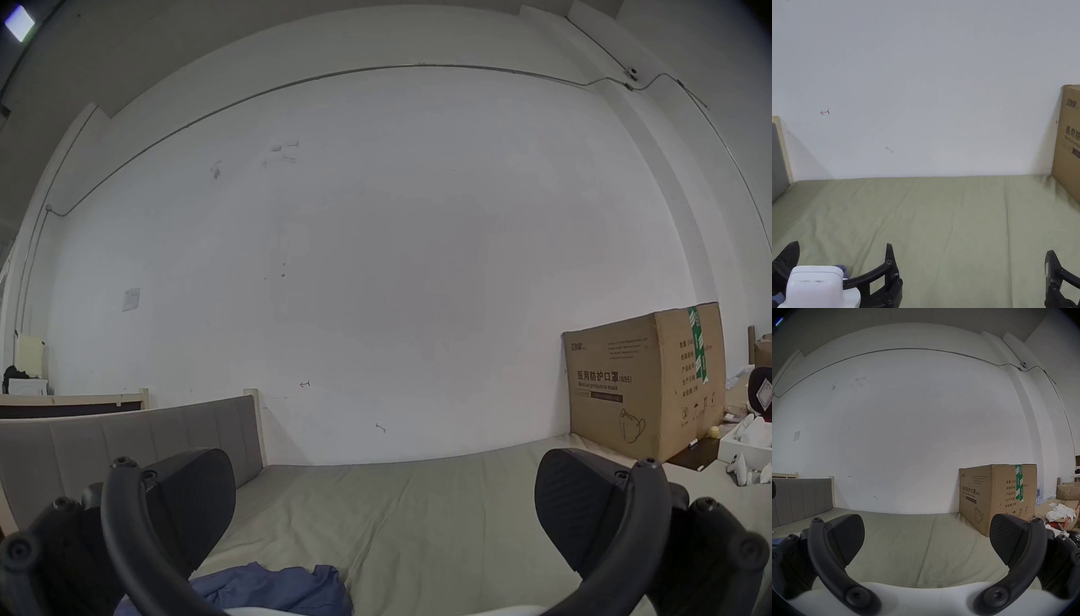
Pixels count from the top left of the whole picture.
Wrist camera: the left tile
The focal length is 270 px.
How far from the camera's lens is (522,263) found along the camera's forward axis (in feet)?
4.00

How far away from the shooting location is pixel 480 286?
1214 millimetres

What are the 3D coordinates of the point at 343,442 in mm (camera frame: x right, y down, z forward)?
(-196, 605, 1111)

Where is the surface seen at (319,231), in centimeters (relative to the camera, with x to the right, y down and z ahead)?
(-33.6, -39.8, 132.6)

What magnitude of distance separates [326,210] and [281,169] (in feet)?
1.53

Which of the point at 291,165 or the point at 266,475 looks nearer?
the point at 266,475

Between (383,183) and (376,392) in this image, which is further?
(383,183)

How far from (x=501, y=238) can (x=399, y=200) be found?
55.2 cm

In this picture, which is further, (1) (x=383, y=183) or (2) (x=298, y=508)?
(1) (x=383, y=183)

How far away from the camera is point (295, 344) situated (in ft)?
4.00

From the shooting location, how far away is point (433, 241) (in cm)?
127.2

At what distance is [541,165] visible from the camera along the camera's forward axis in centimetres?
132.7

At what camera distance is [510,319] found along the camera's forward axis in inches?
46.24

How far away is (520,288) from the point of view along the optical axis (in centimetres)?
119.8

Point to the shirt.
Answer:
[272, 592]

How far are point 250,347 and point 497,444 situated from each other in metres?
1.27

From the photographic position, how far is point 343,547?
1.523 feet

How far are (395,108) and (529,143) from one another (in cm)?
89.5
